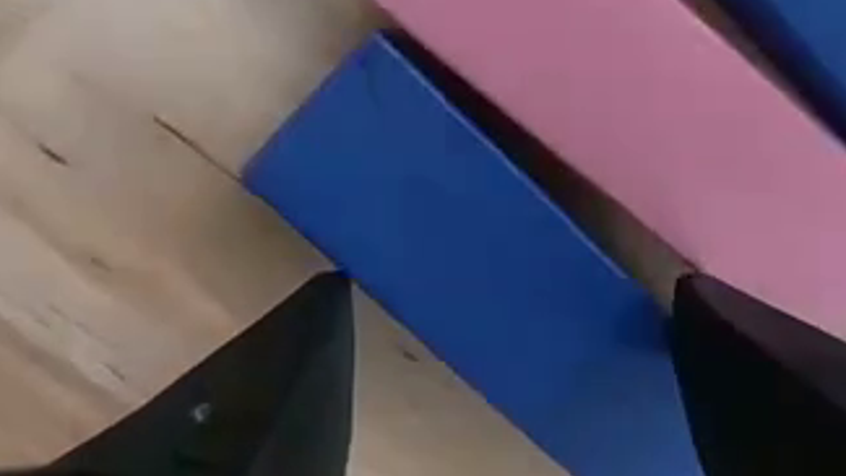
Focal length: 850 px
Starting at the pink block near 641,113 in the picture, would you move down or up to reach the blue block near 485,321? Answer: Down.
So, are my fingers currently right of the pink block near 641,113? Write 1 for yes and 0 for no. Answer: 0
Direction check: does moving the blue block near 485,321 to the pink block near 641,113 mean going left or right in the image? Answer: Right.
